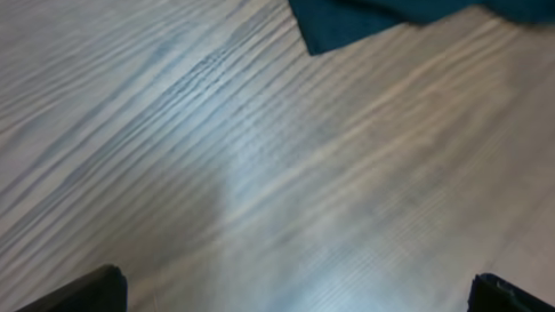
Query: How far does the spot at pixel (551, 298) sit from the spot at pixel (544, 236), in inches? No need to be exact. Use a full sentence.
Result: The 3D distance between the spot at pixel (544, 236) and the spot at pixel (551, 298) comes to 2 in.
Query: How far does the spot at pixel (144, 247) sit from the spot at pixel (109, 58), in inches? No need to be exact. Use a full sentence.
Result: The 3D distance between the spot at pixel (109, 58) and the spot at pixel (144, 247) comes to 5 in.
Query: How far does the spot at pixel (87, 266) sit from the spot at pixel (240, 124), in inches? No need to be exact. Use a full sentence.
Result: The 3D distance between the spot at pixel (240, 124) and the spot at pixel (87, 266) comes to 5 in.
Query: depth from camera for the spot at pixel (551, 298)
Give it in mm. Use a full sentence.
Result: From the lens, the spot at pixel (551, 298) is about 319 mm away.
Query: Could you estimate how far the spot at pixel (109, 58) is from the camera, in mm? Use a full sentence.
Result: The camera sees the spot at pixel (109, 58) at a depth of 248 mm.
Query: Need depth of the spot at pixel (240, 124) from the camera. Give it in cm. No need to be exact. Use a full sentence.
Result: In this image, the depth of the spot at pixel (240, 124) is roughly 27 cm.
